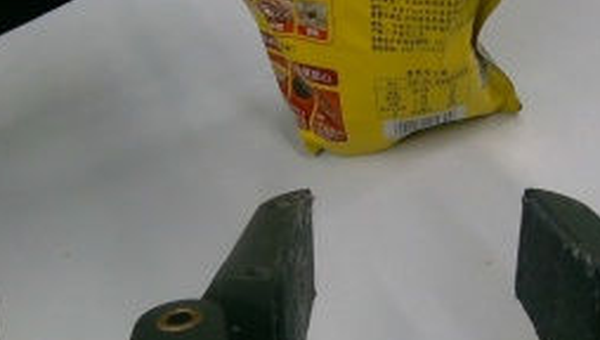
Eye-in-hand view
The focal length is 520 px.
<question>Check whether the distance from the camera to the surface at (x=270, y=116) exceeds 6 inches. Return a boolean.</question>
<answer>True</answer>
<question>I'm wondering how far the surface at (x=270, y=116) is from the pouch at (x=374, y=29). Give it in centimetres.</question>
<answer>9.8 centimetres.</answer>
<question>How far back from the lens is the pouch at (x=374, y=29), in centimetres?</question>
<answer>17.4 centimetres.</answer>
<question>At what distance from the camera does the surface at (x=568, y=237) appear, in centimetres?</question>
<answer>7.6 centimetres.</answer>
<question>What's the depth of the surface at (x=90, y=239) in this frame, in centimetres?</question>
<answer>24.4 centimetres.</answer>
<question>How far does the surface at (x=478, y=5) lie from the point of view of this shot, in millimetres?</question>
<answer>169 millimetres.</answer>
